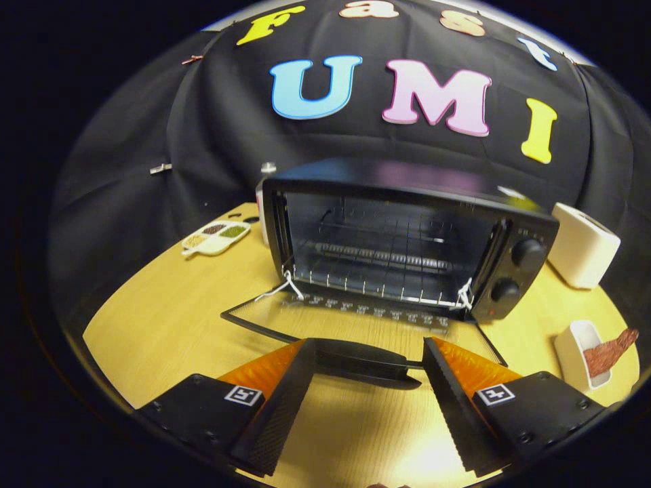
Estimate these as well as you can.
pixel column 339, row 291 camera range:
31 centimetres
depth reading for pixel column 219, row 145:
72 centimetres
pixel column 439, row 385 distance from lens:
8 centimetres
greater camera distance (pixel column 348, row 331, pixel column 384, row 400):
pixel column 348, row 331
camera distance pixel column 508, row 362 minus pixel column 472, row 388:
10 centimetres
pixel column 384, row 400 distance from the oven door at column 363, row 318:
13 centimetres
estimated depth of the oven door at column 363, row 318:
28 centimetres
